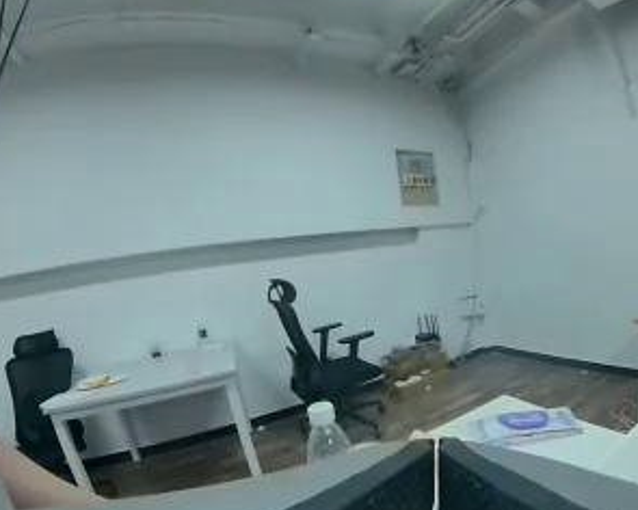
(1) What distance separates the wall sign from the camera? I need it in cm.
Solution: 308
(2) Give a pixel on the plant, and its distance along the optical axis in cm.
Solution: Not in this picture.
